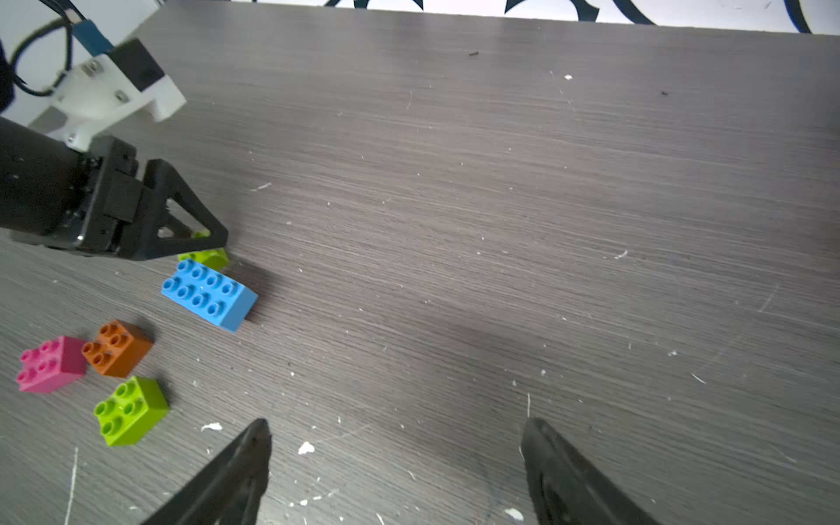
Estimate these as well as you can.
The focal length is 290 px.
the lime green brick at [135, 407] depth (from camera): 0.209 metres
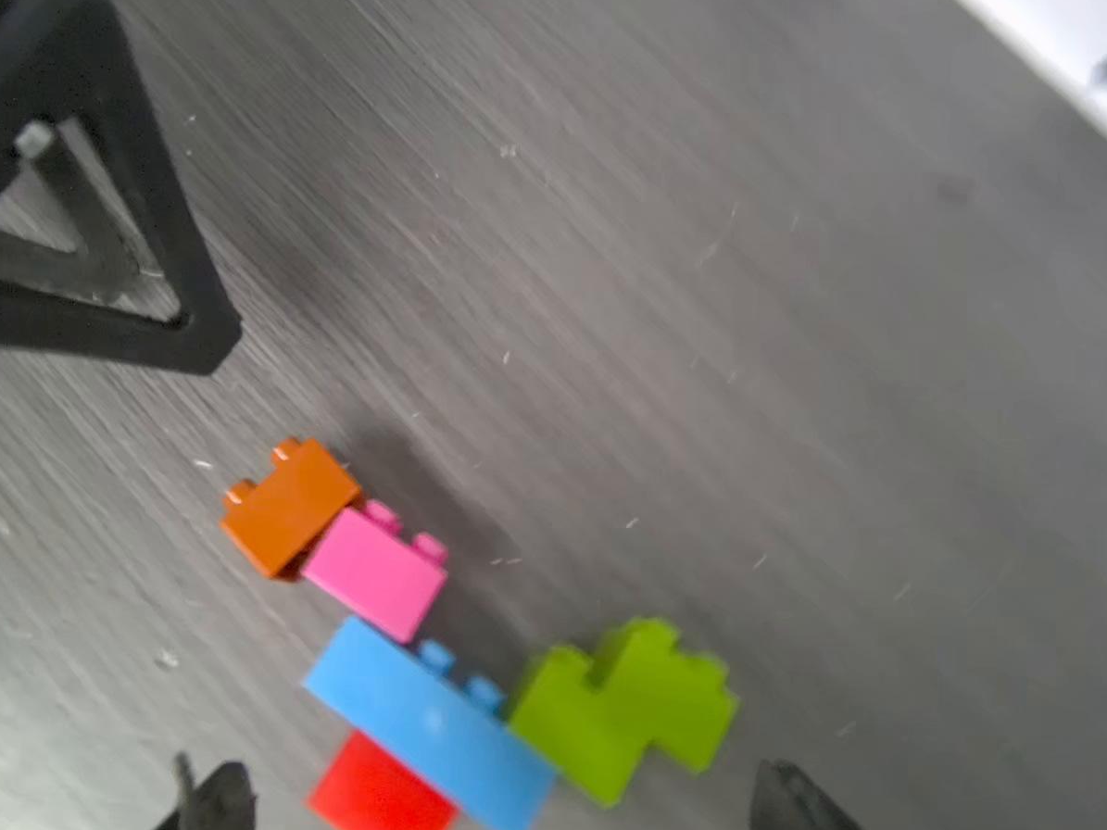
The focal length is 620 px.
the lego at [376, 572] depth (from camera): 0.158 metres
